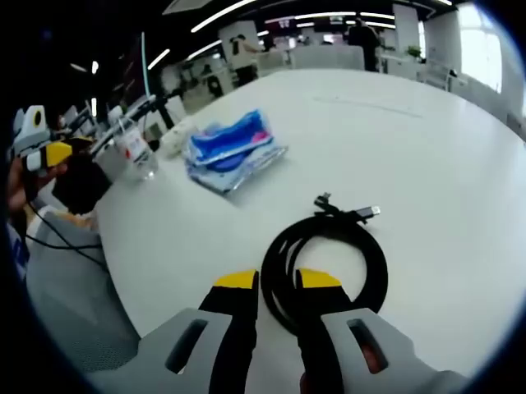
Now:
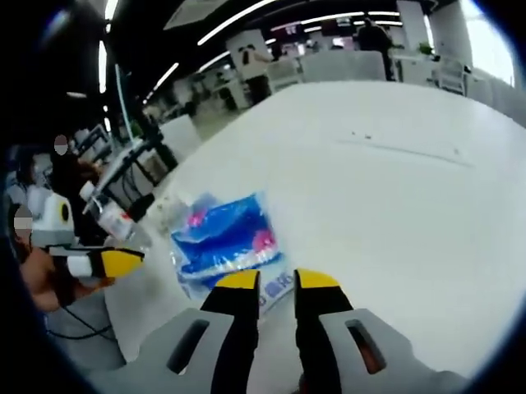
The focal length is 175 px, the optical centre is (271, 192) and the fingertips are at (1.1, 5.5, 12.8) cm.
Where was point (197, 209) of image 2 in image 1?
[207, 131]
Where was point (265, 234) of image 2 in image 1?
[261, 133]
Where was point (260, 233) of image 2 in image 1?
[257, 133]
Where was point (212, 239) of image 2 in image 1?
[223, 136]
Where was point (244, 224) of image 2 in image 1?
[247, 126]
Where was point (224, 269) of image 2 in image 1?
[231, 154]
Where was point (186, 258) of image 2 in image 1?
[200, 152]
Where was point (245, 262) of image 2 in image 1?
[247, 147]
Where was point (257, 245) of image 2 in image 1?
[255, 139]
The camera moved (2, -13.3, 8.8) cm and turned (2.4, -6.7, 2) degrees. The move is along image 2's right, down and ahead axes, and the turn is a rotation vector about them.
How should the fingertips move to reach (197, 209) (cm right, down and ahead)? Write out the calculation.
Match in image 1: (207, 131)
Lens distortion: too large to triangulate
Depth by eye ≈ 25.6 cm
Right of the camera ≈ -11.6 cm
Down from the camera ≈ 2.7 cm
From the fingertips = (right, down, depth) − fingertips = (-11.6, 2.7, 25.6) − (1.1, 5.5, 12.8) = (-12.7, -2.8, 12.8) cm
Is that point where the fingertips would close? no
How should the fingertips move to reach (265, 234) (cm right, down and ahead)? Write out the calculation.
Match in image 1: (261, 133)
Lens distortion: small
With the camera's turn undone = (261, 133) rotated by (-2.4, 6.7, -2) degrees = (280, 141)
Parallax in y = 141 − 234 = -93 px
Pixels from centre = 141 − 192 = -51 px
Depth = (focal length × move down − pixels from centre × move ahead) / parallax = (175 × (-13.3) − (-51) × 8.8) / (-93) = (-2327.5 − (-448.8)) / (-93) = -1878.7 / (-93) = 20.2 cm
Right of the camera ≈ -0.8 cm
Down from the camera ≈ 5.0 cm
From the fingertips = (right, down, depth) − fingertips = (-0.8, 5.0, 20.2) − (1.1, 5.5, 12.8) = (-1.9, -0.5, 7.4) cm
Is that point where the fingertips would close? no
